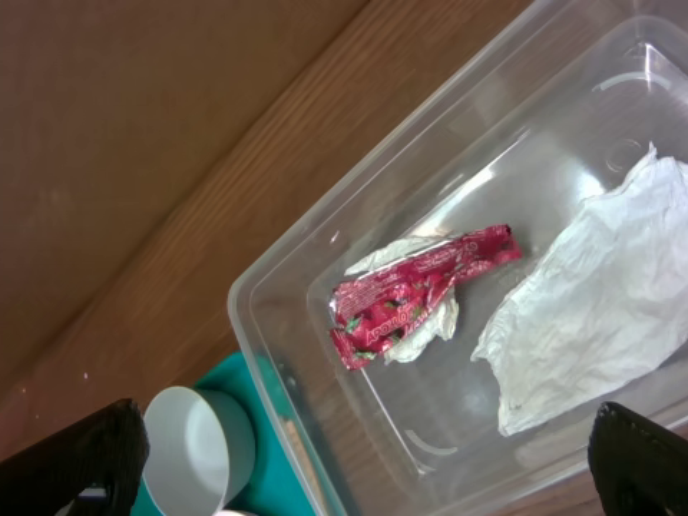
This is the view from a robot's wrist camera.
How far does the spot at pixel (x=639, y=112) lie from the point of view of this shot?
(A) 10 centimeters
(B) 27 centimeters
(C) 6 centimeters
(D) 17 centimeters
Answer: (B) 27 centimeters
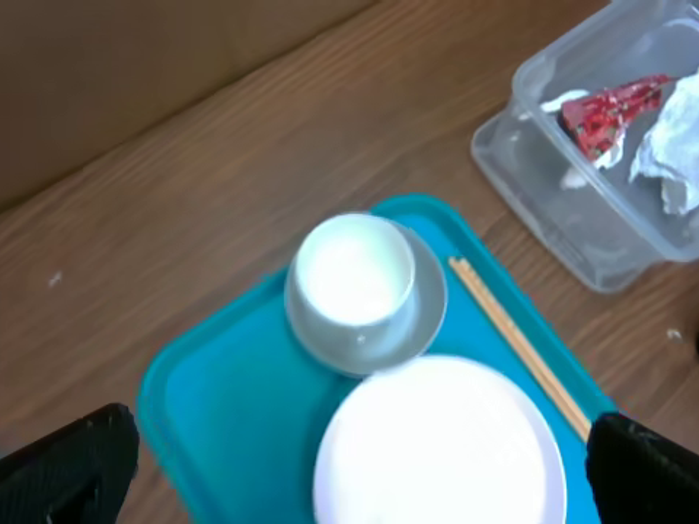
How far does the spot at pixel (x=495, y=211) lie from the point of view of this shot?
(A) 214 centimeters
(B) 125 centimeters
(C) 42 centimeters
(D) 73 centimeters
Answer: (C) 42 centimeters
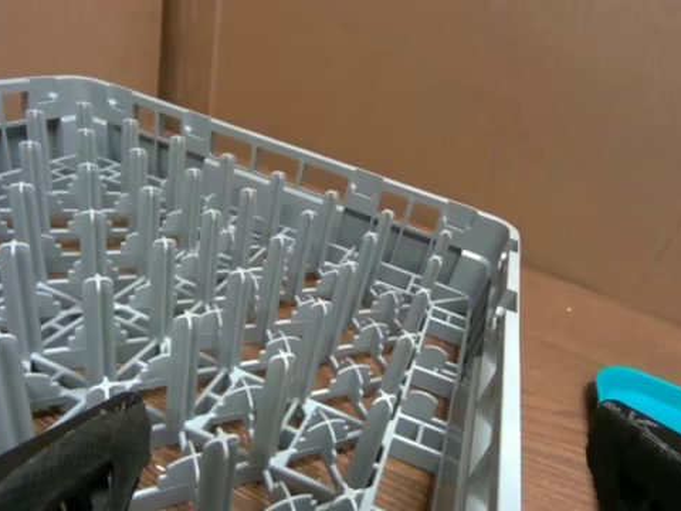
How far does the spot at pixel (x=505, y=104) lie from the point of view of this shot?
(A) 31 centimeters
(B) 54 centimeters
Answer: (B) 54 centimeters
